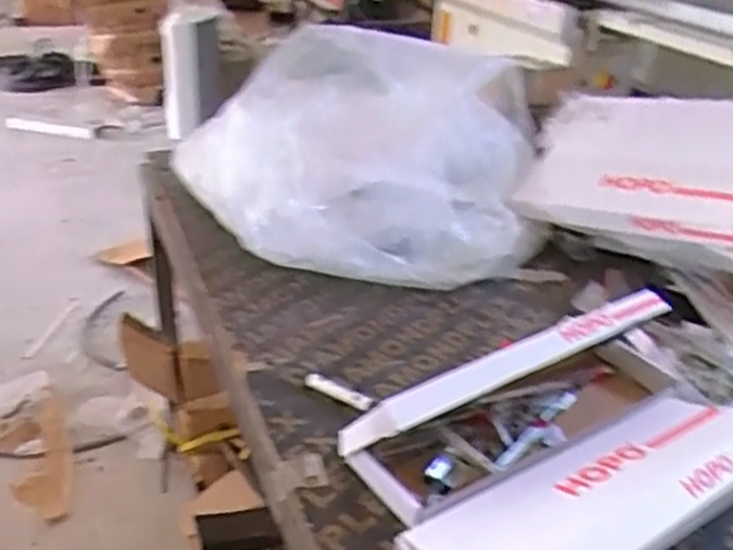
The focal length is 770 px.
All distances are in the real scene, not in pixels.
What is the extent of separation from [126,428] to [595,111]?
1470 mm

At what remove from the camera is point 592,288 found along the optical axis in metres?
1.18

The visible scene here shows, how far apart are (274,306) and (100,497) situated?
100.1cm

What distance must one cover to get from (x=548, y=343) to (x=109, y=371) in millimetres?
1918

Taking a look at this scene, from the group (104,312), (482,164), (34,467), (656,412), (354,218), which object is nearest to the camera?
(656,412)

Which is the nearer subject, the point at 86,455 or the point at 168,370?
the point at 168,370

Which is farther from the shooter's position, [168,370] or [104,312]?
[104,312]

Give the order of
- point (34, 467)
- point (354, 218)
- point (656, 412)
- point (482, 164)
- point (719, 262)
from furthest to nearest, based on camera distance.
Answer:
point (34, 467) → point (482, 164) → point (354, 218) → point (719, 262) → point (656, 412)

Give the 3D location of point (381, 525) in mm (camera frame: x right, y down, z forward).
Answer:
(15, 257, 784)

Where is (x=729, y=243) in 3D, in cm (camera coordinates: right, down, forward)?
(53.1, -4.7, 111.8)

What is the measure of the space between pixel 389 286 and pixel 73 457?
126.3 cm

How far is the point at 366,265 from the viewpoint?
4.059ft

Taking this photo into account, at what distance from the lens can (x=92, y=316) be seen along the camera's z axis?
267.1cm

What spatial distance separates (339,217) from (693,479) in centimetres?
72.2

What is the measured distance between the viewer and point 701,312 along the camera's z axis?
3.689ft

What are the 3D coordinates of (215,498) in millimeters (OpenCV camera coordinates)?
(-286, 423, 1447)

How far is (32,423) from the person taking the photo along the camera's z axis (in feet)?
6.89

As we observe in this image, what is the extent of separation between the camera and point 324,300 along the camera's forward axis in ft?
3.83

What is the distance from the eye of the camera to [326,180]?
1241 mm

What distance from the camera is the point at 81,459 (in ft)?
6.72

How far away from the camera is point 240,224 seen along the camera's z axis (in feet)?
4.21

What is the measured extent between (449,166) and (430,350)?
46.4 centimetres

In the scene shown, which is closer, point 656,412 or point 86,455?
point 656,412
